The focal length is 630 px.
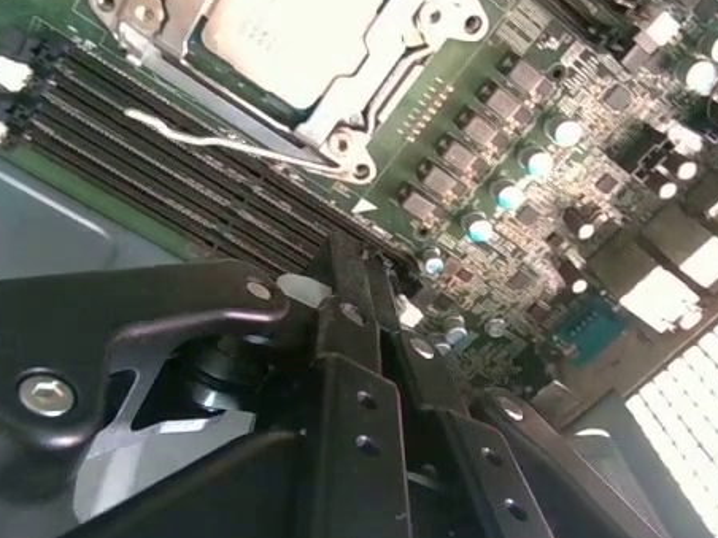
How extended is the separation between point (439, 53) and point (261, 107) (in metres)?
0.06

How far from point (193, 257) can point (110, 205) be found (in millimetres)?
34

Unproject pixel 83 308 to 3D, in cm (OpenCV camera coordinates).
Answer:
(-3.8, 0.5, 8.3)

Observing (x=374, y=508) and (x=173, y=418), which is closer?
(x=374, y=508)

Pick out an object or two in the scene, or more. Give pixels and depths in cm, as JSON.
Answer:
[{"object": "socket", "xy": [424, 15], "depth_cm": 19.2}]

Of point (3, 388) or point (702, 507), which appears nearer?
point (3, 388)

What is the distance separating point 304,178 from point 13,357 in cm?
15.8

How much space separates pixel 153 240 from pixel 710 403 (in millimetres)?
194

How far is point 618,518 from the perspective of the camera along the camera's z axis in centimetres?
9.9

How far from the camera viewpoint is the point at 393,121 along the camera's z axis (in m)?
0.21

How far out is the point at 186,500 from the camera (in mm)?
68

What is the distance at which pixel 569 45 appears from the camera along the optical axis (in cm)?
20.7

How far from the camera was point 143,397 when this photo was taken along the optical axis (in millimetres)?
95

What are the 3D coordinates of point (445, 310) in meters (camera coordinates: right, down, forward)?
(0.034, 0.016, 0.251)

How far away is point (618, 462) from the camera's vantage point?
0.706 feet

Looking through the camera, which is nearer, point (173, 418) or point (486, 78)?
point (173, 418)

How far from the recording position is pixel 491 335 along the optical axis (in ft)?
0.84

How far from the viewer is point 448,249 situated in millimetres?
239
